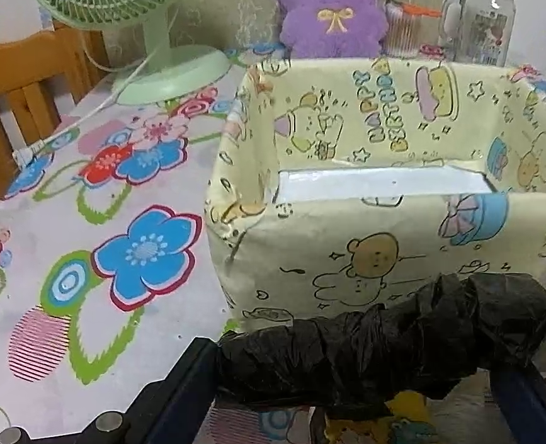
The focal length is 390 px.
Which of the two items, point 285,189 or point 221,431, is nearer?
point 221,431

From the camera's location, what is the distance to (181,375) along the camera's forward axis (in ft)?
0.31

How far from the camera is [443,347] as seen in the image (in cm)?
8.5

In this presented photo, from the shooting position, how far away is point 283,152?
28.6 cm

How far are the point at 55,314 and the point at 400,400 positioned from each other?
0.747 ft

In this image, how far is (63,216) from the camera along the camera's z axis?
31.2cm

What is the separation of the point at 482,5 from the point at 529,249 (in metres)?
0.42

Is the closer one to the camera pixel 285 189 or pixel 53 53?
pixel 285 189

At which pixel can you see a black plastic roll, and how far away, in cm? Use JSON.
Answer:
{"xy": [387, 346], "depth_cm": 9.2}

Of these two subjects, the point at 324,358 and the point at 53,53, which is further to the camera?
the point at 53,53

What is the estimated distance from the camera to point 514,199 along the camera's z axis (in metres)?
0.13

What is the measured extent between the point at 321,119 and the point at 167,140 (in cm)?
18.8

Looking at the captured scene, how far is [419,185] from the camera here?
274 mm

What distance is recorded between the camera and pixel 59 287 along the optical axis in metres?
0.26

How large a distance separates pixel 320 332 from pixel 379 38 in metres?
0.46

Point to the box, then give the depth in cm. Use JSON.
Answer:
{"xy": [412, 239], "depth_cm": 13.4}

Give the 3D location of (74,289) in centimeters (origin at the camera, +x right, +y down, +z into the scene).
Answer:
(-14.6, 4.6, 25.2)

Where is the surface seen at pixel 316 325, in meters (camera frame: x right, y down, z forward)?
(0.012, 0.029, 0.106)

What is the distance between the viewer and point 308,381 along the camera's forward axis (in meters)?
0.10
